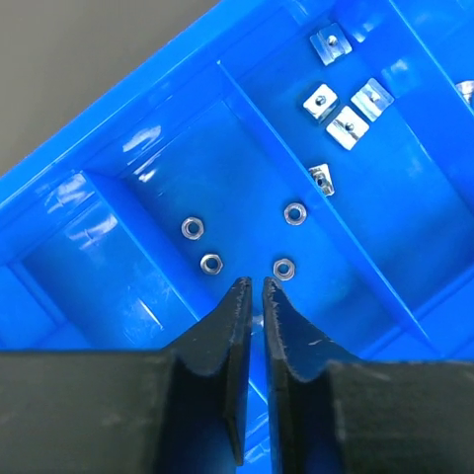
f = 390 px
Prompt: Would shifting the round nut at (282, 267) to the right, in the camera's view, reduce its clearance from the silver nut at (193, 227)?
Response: No

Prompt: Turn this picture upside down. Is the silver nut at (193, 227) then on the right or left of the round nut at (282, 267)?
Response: Right

